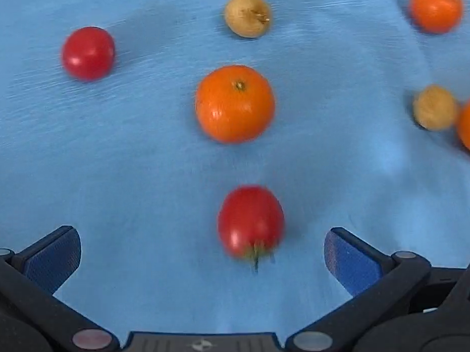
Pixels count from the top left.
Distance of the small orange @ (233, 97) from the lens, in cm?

16.9 centimeters

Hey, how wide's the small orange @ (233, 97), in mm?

37 millimeters

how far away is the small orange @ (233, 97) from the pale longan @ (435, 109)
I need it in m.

0.111 meters

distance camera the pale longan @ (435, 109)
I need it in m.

0.174 meters

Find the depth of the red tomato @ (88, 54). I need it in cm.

19.0 centimeters

